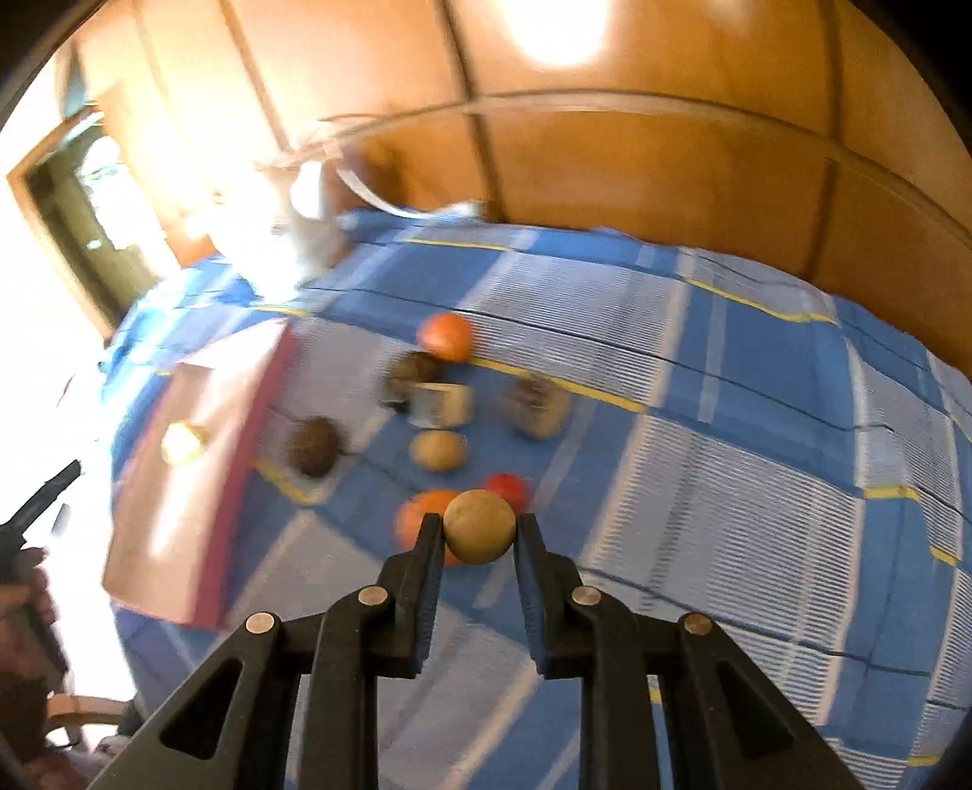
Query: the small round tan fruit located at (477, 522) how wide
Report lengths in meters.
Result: 0.021
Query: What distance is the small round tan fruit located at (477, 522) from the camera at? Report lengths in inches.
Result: 4.2
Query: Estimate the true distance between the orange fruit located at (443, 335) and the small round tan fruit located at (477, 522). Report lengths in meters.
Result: 0.188
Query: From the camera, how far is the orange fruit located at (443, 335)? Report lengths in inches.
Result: 10.5
